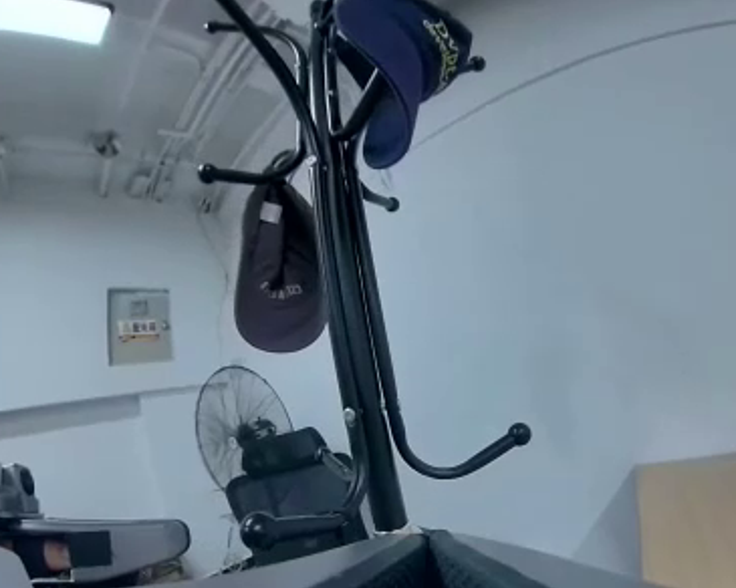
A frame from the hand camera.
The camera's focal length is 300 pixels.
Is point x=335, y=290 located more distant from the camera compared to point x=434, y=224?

no

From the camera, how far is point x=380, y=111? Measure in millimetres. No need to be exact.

275 mm

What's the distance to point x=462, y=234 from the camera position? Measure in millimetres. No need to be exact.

1196 mm

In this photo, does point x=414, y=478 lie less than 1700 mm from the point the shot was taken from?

yes

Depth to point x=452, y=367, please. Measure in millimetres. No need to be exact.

1140 mm

